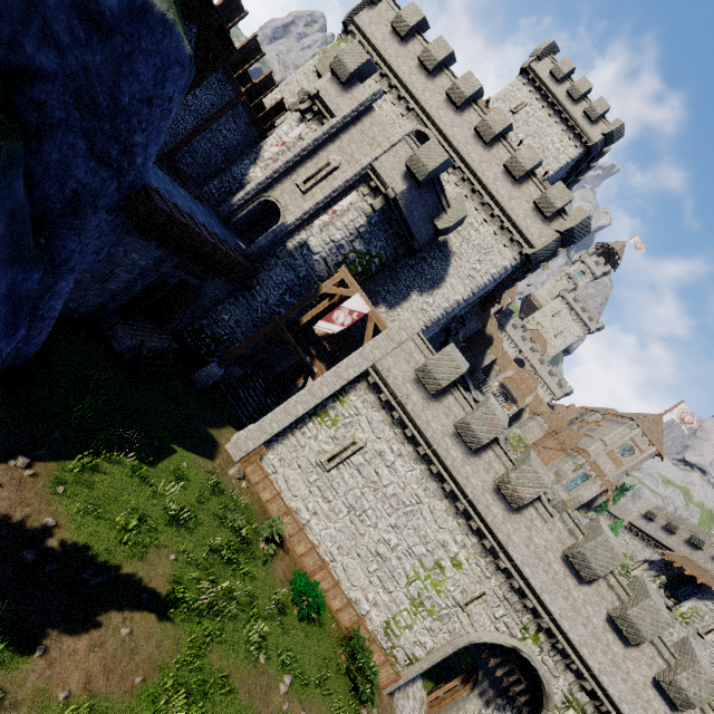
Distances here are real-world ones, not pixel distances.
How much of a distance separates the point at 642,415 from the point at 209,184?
64.9 meters

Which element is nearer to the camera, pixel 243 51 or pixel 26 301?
pixel 26 301

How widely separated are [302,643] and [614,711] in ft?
44.6

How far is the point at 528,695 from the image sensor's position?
16.4 meters

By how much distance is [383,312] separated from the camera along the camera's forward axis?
23250mm

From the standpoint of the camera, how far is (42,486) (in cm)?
902

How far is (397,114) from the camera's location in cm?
2359

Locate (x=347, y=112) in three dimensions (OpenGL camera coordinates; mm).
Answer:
(-511, 13194, -19234)

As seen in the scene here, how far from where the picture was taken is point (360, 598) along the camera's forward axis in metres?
16.8

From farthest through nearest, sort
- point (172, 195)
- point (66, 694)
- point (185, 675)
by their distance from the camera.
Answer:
point (172, 195), point (185, 675), point (66, 694)

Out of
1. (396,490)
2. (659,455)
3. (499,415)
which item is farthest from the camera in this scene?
(659,455)

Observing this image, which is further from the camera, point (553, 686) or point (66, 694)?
point (553, 686)

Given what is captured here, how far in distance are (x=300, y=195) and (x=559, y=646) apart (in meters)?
25.0

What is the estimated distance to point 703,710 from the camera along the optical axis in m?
14.6

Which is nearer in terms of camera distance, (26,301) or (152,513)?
(26,301)

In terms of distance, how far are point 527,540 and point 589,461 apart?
4685cm

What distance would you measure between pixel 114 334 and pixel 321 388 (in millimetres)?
8941

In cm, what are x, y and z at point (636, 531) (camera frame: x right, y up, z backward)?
(3036, -1897, -3878)

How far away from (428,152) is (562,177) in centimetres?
2898

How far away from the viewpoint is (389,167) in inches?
748

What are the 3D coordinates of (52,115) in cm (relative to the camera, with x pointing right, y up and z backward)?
(-648, 515, -761)

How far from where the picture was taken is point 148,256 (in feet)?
44.0

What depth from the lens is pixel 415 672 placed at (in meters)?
16.2
